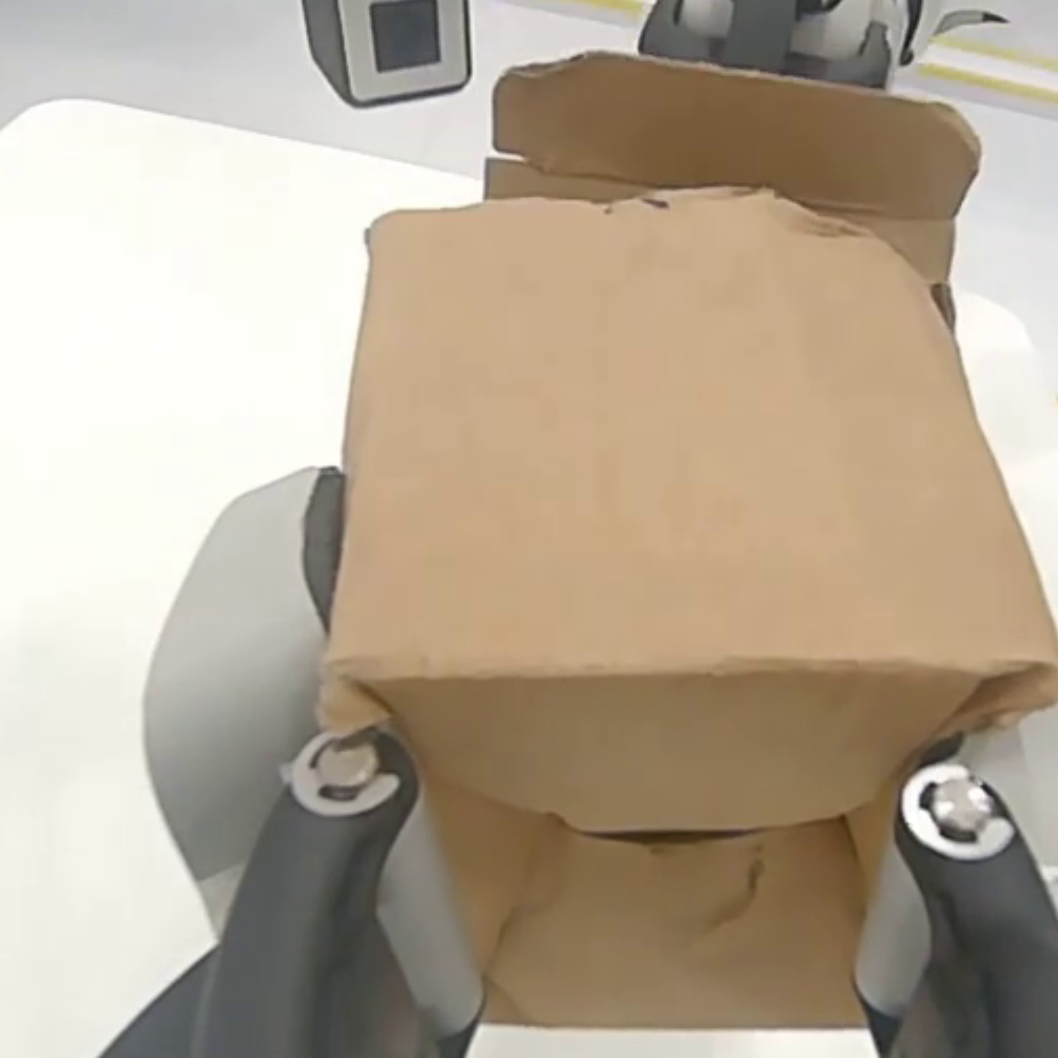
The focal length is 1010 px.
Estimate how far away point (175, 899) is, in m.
0.27
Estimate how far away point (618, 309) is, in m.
0.12
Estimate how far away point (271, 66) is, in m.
2.08
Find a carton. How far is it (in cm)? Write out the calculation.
Position in the image: (685, 546)
Opposite edges: (346, 519), (1039, 580)
Span in the image = sqrt((1039 - 346)^2 + (580 - 519)^2) = 696 px
Actual span ≈ 7.0 cm
Distance from the camera = focal length * actual span / span in the image = 1010 * 7.0 / 696 = 10.2 cm
